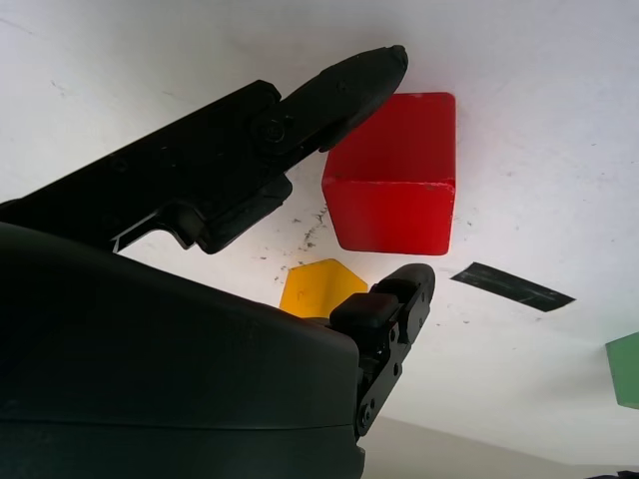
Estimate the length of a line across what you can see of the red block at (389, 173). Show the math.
Physical size ≈ 4.7 cm
Edges: (323, 173), (455, 173)
Size in the image = 455 - 323 = 132 px
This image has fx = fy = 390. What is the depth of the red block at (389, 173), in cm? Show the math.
Depth = focal length · physical size / size in the image = 390 · 4.7 / 132 = 13.9 cm
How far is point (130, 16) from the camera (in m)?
0.157
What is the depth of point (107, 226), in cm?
7.1
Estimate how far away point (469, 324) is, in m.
0.339
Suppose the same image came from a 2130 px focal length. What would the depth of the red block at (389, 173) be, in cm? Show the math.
Depth = focal length · physical size / size in the image = 2130 · 4.7 / 132 = 75.8 cm
